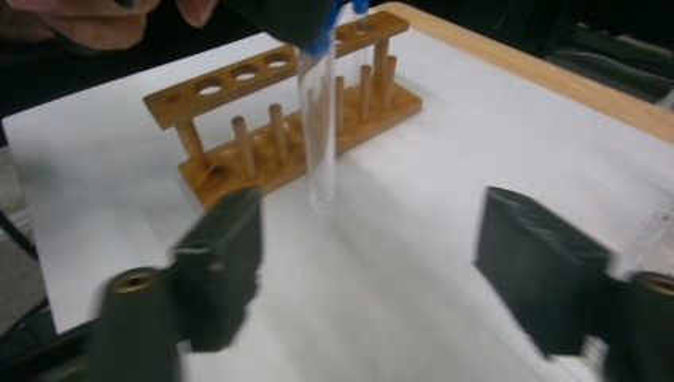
> Is there a wooden rack in this image? Yes or no?
Yes
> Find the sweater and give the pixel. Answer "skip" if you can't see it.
skip
